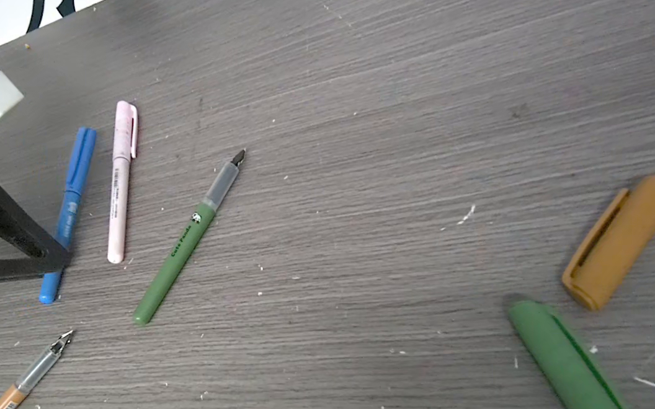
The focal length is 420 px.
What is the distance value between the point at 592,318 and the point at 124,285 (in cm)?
24.6

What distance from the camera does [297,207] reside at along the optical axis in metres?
0.250

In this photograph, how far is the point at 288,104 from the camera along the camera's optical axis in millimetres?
296

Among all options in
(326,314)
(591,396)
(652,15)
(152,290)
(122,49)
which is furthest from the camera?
(122,49)

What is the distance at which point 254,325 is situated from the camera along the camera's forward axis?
8.55 inches

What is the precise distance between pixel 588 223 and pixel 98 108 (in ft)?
1.199

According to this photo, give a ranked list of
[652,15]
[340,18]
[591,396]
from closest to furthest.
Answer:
1. [591,396]
2. [652,15]
3. [340,18]

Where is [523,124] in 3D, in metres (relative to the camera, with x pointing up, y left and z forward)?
(0.035, -0.095, 0.244)

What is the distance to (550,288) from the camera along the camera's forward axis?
0.649 ft

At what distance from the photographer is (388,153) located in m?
0.254

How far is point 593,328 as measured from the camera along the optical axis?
7.33 inches

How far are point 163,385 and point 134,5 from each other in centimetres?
37.6

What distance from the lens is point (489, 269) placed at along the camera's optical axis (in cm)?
20.7

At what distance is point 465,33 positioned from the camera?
0.287m

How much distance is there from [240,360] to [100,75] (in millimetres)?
316

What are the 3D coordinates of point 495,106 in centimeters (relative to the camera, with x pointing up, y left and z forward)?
(4.6, -8.5, 25.3)

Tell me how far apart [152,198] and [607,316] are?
25.9 cm

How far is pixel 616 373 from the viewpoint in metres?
0.177

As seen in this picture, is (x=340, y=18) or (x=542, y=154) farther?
(x=340, y=18)

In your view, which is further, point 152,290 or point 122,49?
point 122,49

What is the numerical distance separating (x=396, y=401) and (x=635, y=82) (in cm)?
18.2

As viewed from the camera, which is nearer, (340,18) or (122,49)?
(340,18)

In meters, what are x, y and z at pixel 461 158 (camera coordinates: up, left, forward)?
(0.020, -0.066, 0.242)
